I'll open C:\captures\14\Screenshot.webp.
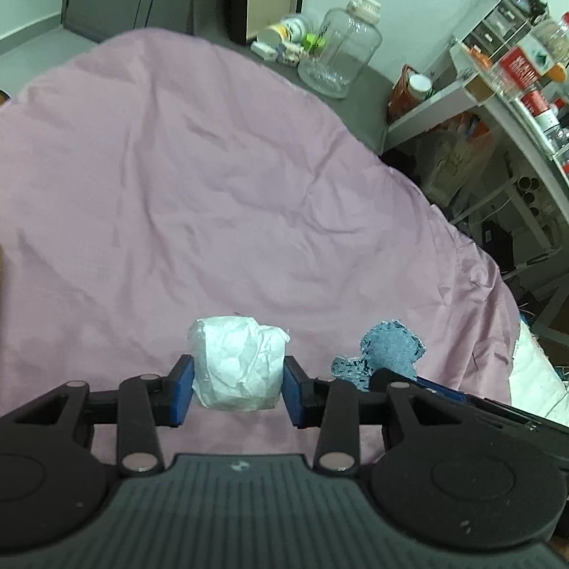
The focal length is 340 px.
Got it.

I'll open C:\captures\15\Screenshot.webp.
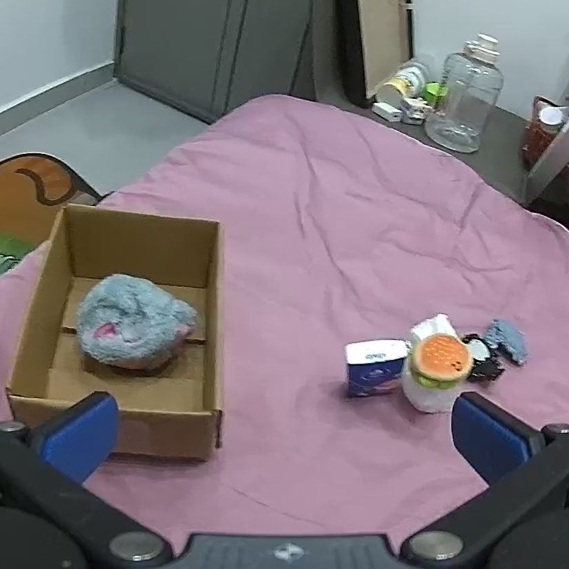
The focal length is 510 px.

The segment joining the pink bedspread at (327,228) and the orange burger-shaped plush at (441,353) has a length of 25.2cm.
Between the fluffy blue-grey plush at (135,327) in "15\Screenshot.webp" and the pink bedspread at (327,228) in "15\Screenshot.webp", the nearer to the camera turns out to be the fluffy blue-grey plush.
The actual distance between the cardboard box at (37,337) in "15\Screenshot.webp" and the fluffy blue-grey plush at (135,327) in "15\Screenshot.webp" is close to 8.3cm.
